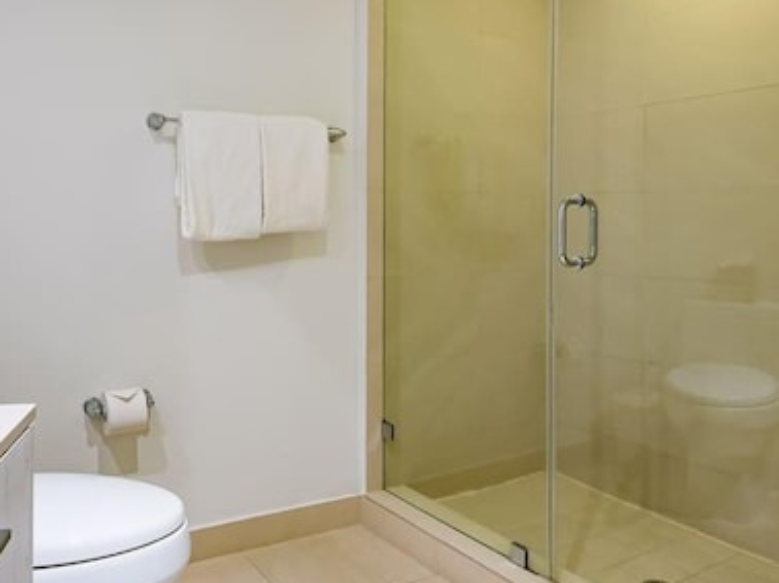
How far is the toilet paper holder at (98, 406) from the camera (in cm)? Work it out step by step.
Endpoints: (83, 412), (152, 395)
True size ≈ 20.0 cm
Apparent size = √((152 − 83)² + (412 − 395)²) = 71 px
Focal length ≈ 680 px
Depth = focal length × true size / apparent size = 680 × 20.0 / 71 = 191.5 cm
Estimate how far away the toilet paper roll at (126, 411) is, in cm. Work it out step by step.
Endpoints: (104, 411), (151, 411)
True size ≈ 12.9 cm
Apparent size = 151 − 104 = 47 px
Depth = focal length × true size / apparent size = 680 × 12.9 / 47 = 186.6 cm
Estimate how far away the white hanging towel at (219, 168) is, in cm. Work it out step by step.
Endpoints: (220, 111), (219, 241)
True size ≈ 37.7 cm
Apparent size = √((220 − 219)² + (241 − 111)²) = 130 px
Depth = focal length × true size / apparent size = 680 × 37.7 / 130 = 197.2 cm
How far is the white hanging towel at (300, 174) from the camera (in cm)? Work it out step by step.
Endpoints: (295, 115), (295, 233)
True size ≈ 36.1 cm
Apparent size = 233 − 115 = 118 px
Depth = focal length × true size / apparent size = 680 × 36.1 / 118 = 208.0 cm
